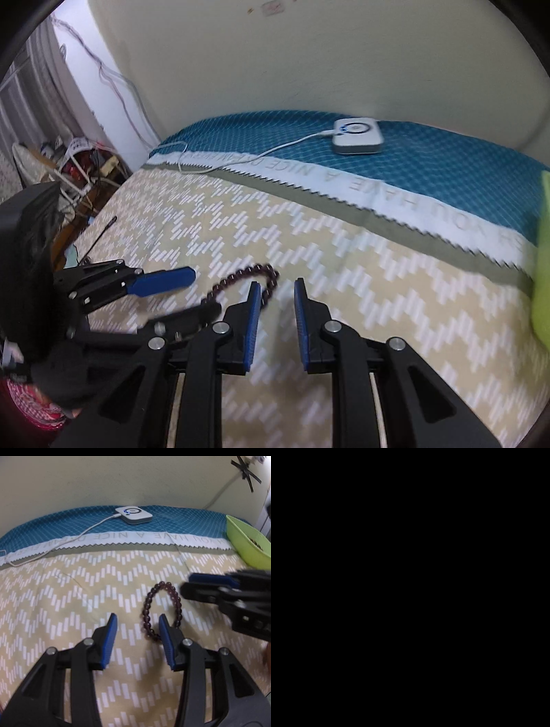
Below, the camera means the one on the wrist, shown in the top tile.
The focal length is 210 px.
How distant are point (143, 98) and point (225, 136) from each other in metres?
0.407

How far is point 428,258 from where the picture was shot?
0.390 ft

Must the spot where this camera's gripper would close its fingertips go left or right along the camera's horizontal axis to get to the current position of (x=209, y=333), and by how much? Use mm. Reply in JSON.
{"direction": "left", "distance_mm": 27}

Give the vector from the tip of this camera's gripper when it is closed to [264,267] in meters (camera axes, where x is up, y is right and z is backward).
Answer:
(0.013, -0.010, -0.025)

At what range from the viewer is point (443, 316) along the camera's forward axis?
92mm

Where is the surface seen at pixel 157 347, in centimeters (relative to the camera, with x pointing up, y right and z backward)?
(-4.2, -4.5, -6.2)

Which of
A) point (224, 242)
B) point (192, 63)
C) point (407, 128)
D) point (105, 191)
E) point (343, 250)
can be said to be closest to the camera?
point (343, 250)

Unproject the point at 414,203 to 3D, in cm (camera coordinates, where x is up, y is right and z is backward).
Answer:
(2.7, 11.8, -15.1)

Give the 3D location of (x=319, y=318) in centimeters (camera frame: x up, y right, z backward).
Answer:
(-3.6, 1.8, -8.6)

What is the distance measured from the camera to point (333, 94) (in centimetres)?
25.7

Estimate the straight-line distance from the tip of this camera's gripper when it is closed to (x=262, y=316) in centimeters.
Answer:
2.1

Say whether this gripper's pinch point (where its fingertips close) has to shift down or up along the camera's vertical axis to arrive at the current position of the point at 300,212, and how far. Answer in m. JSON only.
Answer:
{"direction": "up", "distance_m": 0.056}

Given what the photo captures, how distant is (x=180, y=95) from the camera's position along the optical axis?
1.309 ft

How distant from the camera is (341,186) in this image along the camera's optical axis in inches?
7.44

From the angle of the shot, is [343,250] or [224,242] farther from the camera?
[224,242]

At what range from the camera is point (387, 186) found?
0.172m

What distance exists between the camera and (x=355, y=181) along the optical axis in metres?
0.188

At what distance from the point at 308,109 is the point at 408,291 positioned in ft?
1.011

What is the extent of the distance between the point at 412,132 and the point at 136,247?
0.396 metres

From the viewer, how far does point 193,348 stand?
0.065 metres

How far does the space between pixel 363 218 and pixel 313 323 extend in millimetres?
107

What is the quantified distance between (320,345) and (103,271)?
17.2 cm

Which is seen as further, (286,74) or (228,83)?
(228,83)

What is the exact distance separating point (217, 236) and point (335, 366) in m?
0.160

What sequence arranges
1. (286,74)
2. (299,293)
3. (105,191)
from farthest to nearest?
(105,191) → (286,74) → (299,293)

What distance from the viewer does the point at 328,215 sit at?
0.172m
